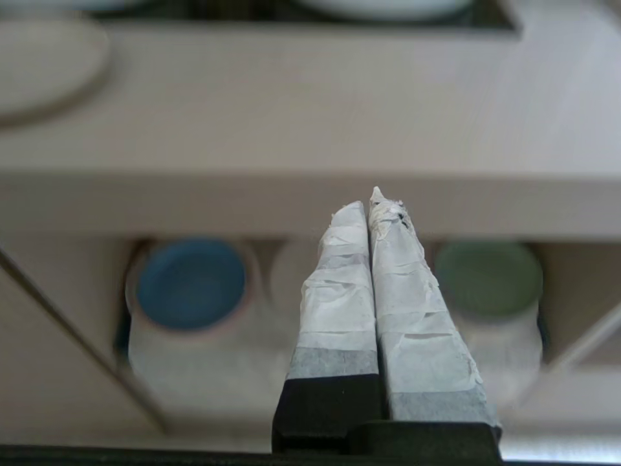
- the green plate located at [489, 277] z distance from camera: 78 centimetres
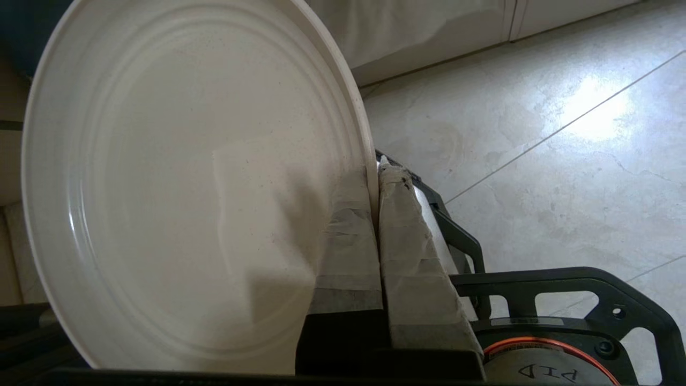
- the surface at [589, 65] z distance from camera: 69 centimetres
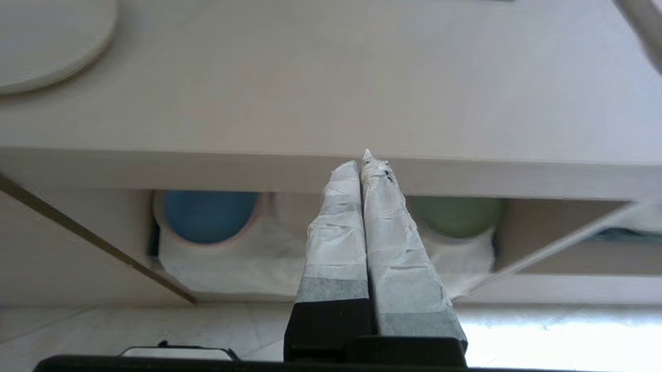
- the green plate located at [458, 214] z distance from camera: 76 centimetres
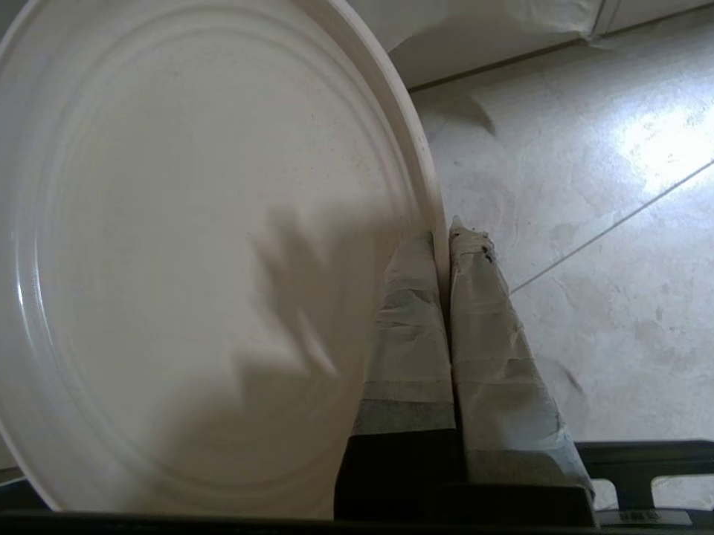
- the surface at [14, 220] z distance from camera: 19 centimetres
